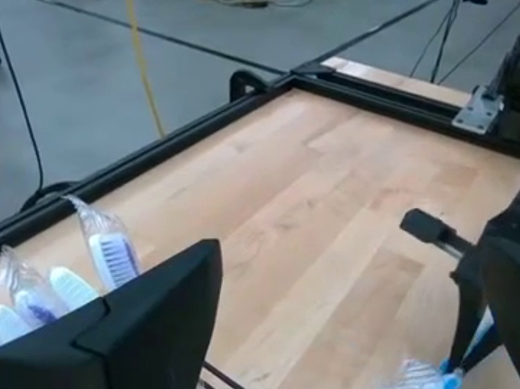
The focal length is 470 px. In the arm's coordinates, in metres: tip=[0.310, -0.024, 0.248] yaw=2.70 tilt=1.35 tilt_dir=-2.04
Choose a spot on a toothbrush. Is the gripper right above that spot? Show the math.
Toothbrush: pixel (0, 326)
Spot straight below the gripper: below the image
Gap right in the image ≈ -0.117 m
Gap up in the image ≈ 0.032 m
Image right, in the arm's axes = (cos(yaw), sin(yaw)) = (cos(2.70), sin(2.70)) = (-0.904, 0.427)
Image up, in the arm's axes = (-sin(yaw), cos(yaw)) = (-0.427, -0.904)
Move = gap right × image right + gap up × image up = -0.117 × (-0.904, 0.427) + 0.032 × (-0.427, -0.904) = (0.092, -0.079) m
Goal = tip + move = (0.310, -0.024) + (0.092, -0.079) = (0.402, -0.103) m
Distance to move = √(0.092² + (-0.079)²) = 0.121 m
Lined up (within 0.02 m)? 0.121 ≥ 0.02, so no
